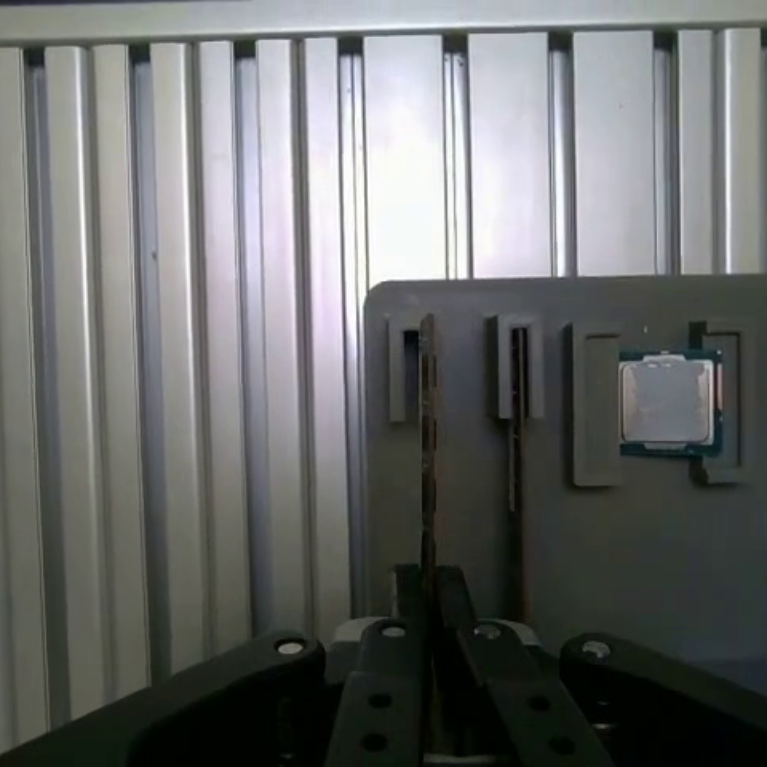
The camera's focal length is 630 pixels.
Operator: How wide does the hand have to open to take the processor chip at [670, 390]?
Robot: Probably around 3.3 centimeters.
